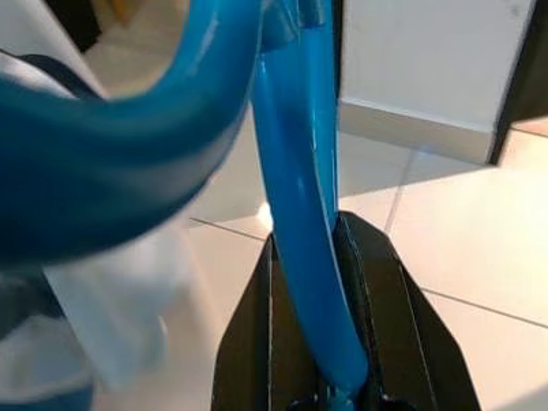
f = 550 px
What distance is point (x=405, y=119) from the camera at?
about 110.5 cm
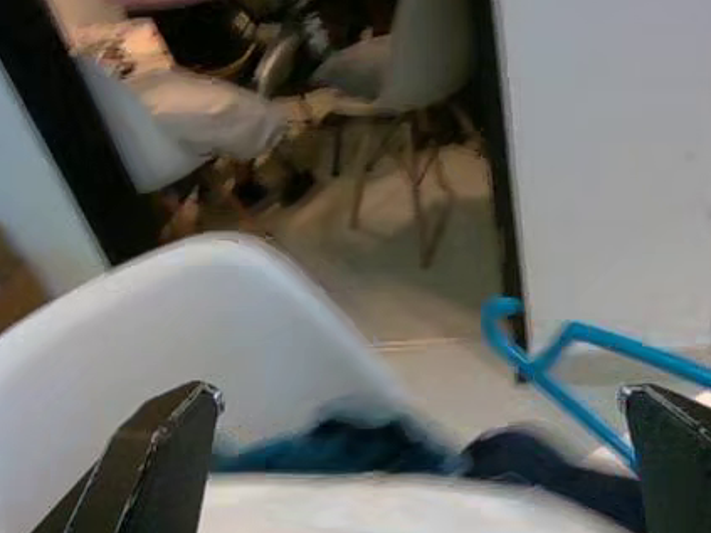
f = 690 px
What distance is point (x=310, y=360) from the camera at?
about 54.1 cm
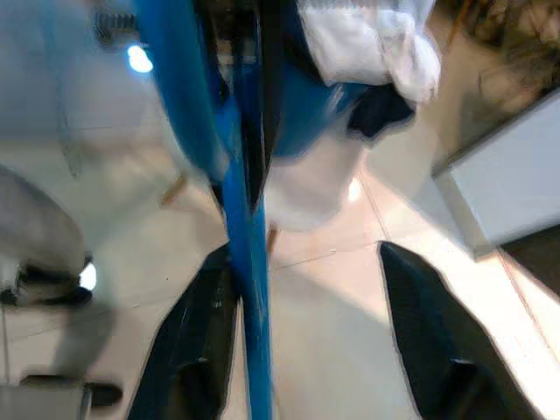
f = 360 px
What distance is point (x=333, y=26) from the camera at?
about 47.4 cm
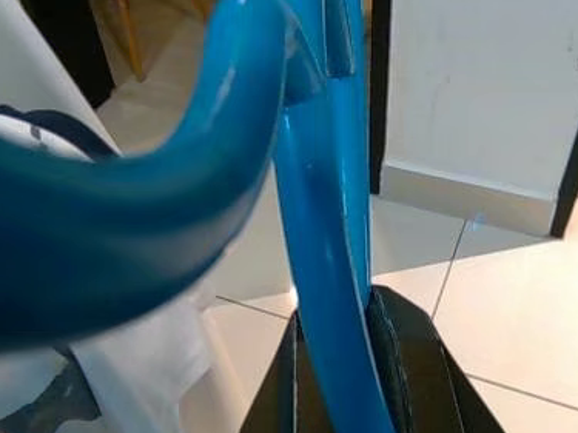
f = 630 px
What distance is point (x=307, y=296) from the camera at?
about 6.5 cm
